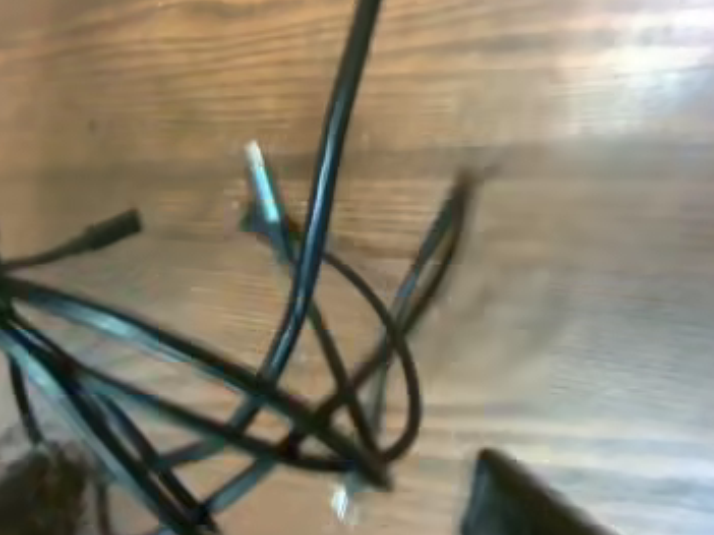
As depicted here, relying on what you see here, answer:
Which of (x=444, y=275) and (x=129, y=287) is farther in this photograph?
(x=129, y=287)

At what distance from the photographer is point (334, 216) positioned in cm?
26.3

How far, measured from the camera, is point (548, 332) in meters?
0.232

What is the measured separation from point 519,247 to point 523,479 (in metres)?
0.152

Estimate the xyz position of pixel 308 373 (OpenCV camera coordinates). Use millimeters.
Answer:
(-22, 46, 290)

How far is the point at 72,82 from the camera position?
32.1 cm

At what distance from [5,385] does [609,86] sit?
41.3 centimetres

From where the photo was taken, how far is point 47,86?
0.331 meters

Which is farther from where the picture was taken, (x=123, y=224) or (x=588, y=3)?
(x=123, y=224)

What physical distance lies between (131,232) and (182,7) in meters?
0.116

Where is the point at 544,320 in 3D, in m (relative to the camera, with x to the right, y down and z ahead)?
(0.062, 0.018, 0.232)

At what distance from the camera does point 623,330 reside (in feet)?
0.722

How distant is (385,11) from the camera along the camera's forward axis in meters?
0.230

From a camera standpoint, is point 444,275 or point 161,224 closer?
point 444,275

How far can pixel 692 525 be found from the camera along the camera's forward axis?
226mm

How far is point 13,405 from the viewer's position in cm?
43.2

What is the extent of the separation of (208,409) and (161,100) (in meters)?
0.153
